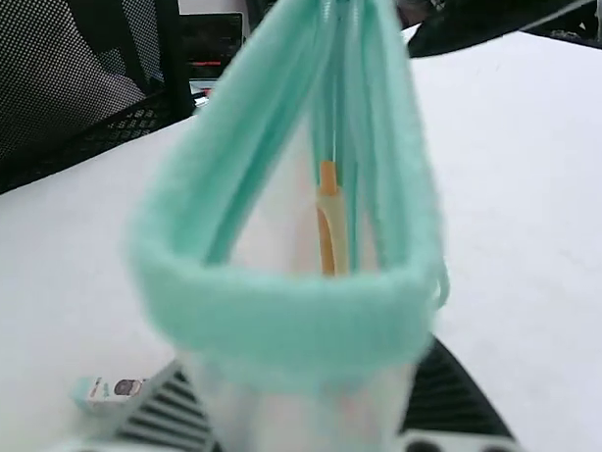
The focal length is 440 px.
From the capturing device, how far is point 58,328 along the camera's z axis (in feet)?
1.025

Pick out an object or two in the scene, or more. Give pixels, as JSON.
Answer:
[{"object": "pouch", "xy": [280, 327]}]

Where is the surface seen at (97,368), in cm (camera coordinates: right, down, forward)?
(-13.0, 9.1, 28.4)

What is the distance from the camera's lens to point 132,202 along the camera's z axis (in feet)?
1.364

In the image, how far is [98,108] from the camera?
670 mm

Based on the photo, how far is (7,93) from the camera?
0.574 meters

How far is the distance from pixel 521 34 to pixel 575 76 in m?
0.143

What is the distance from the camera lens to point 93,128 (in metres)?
0.682

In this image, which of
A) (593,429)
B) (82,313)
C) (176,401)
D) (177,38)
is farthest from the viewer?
(177,38)

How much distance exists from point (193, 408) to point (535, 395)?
0.673ft

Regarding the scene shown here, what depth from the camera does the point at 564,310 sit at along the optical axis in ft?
0.915

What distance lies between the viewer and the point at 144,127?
0.726 meters

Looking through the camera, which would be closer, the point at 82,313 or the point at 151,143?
the point at 82,313

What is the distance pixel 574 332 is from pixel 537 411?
0.200ft

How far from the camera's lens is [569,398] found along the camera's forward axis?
237mm

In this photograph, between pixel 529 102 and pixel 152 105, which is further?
pixel 152 105

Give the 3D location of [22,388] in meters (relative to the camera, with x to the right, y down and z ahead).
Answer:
(-0.176, 0.103, 0.280)

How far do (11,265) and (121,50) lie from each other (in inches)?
15.88
